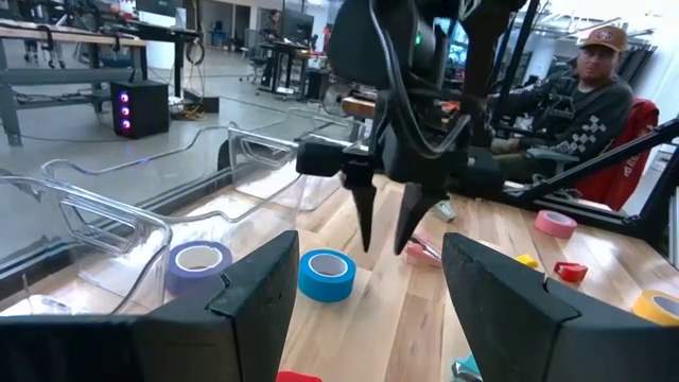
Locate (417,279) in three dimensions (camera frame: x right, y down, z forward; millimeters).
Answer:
(91, 103, 415)

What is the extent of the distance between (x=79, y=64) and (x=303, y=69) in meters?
2.554

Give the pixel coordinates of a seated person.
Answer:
[578,101]

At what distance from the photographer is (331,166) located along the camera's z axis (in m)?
0.299

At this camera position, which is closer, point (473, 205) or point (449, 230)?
point (449, 230)

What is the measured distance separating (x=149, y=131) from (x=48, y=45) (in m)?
1.157

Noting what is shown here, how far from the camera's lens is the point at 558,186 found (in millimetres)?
687

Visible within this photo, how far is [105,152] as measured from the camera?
293.3 cm

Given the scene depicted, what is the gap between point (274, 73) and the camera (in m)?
4.970

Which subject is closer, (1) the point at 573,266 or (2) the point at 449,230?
(1) the point at 573,266

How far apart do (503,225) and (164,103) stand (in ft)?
12.297

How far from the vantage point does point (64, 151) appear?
2797mm

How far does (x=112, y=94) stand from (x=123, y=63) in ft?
1.764

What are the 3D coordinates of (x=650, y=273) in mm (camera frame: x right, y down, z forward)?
(486, 125, 535)

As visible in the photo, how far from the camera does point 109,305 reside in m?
0.301

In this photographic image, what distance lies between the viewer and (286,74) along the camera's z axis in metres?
4.898

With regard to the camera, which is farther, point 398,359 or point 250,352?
point 398,359

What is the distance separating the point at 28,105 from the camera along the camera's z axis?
9.947ft
